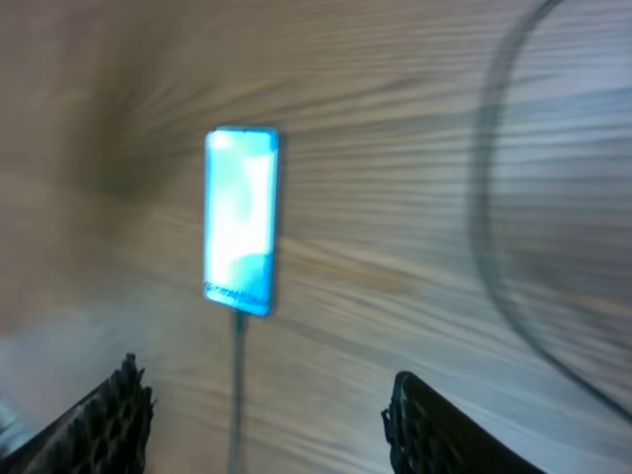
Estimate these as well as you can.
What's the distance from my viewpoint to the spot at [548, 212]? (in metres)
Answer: 0.26 m
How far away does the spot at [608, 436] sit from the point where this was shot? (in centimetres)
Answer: 26 cm
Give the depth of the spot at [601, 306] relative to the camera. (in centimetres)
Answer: 25 cm
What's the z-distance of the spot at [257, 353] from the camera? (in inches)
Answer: 15 in
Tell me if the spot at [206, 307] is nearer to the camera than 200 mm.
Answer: no
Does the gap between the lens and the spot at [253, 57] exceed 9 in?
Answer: yes
